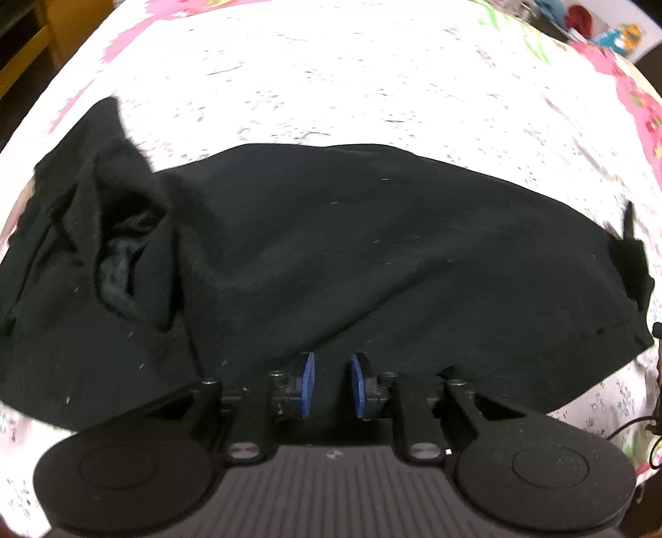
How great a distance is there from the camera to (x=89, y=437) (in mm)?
48

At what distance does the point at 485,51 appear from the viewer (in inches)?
14.17

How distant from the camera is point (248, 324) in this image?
0.16 metres

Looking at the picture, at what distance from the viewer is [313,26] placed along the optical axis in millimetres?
325

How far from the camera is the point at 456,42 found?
361 millimetres

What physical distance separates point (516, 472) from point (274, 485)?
0.159 feet

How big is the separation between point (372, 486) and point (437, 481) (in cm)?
1.3

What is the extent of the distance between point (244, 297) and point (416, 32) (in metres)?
0.49

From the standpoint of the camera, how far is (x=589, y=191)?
12.40 inches

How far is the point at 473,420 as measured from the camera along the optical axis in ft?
0.23

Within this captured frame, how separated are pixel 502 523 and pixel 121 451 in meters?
0.08

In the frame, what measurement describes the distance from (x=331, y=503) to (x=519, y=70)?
0.61 metres

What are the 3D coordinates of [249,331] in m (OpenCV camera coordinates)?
(-0.043, 0.024, 0.155)

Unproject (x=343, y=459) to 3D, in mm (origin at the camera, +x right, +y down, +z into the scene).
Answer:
(2, 37, 57)

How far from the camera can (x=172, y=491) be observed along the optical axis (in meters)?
0.04

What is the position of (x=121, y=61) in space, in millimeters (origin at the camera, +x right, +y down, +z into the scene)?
(-289, -305, 257)

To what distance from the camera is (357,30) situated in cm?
33.6
